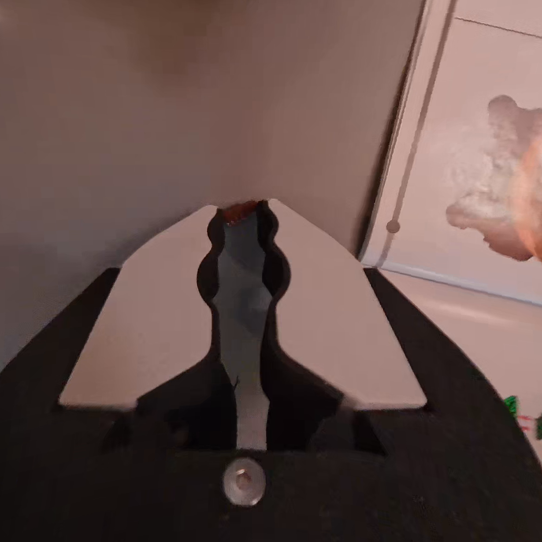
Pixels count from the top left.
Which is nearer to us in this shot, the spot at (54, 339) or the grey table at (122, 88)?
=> The spot at (54, 339)
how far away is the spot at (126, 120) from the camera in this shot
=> 13.4 cm
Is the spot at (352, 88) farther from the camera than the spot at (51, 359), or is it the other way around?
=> The spot at (352, 88)
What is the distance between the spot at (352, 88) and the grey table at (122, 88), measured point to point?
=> 9.0 cm
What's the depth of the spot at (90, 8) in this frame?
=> 12.4 cm
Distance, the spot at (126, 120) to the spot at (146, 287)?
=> 8.5 cm
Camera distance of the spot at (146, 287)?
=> 8.6 cm
